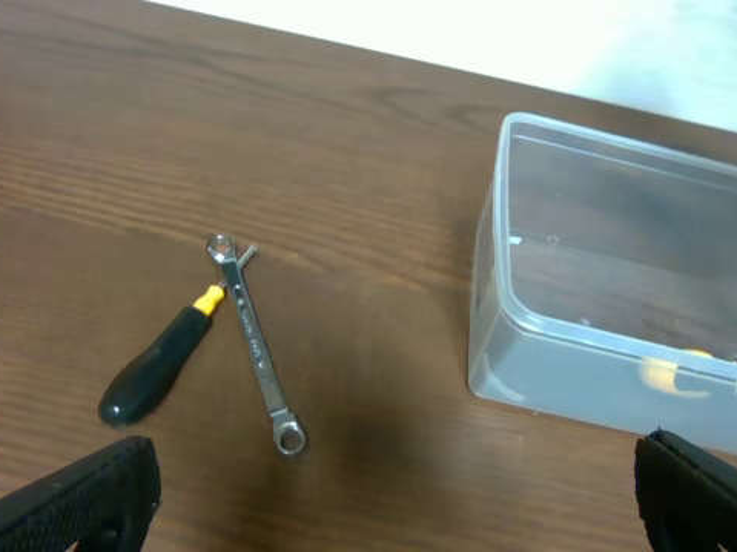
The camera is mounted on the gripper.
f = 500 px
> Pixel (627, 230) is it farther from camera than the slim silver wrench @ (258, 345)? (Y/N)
Y.
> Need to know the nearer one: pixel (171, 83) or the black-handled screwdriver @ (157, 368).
The black-handled screwdriver @ (157, 368).
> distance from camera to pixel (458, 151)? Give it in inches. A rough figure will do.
19 inches.
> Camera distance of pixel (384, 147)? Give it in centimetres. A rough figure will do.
48 centimetres.
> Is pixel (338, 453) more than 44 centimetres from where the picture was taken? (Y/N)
N.
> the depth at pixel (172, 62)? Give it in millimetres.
538 millimetres.
